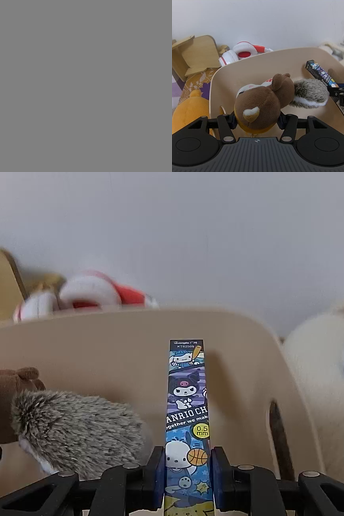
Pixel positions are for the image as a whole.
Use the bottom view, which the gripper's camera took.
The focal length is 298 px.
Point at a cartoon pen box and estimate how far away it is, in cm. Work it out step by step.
Location: (188, 426)
Opposite edges: (165, 439), (209, 438)
Apparent size = √((209 − 165)² + (439 − 438)²) = 44 px
True size ≈ 2.1 cm
Distance = focal length × true size ÷ apparent size = 298 × 2.1 ÷ 44 = 14.2 cm
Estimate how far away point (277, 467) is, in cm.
19.5
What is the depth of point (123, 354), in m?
0.248
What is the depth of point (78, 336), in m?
0.234
